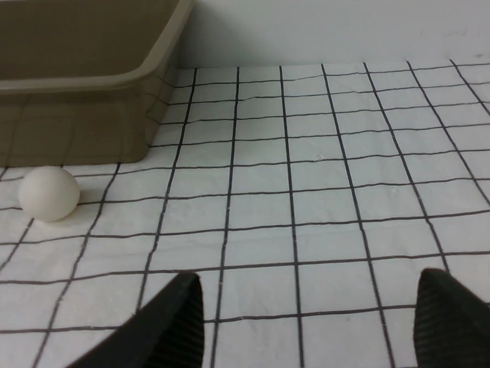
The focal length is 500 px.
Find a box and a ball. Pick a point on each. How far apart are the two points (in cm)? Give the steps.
Box: pixel (149, 68), depth ≈ 36.5 cm
Ball: pixel (48, 193), depth ≈ 34.9 cm
Offset across the image ≈ 11.1 cm
Depth offset = 36.5 − 34.9 = 1.6 cm
Total distance = √(offset across the image² + depth offset²) = √(11.1² + 1.6²) = 11.2 cm
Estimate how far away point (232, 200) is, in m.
0.38
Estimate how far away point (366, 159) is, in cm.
41.8
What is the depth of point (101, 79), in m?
0.35
